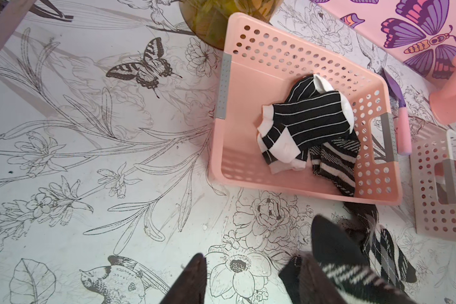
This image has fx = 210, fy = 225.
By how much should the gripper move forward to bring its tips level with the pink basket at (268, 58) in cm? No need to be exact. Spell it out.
thirty centimetres
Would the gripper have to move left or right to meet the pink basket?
right
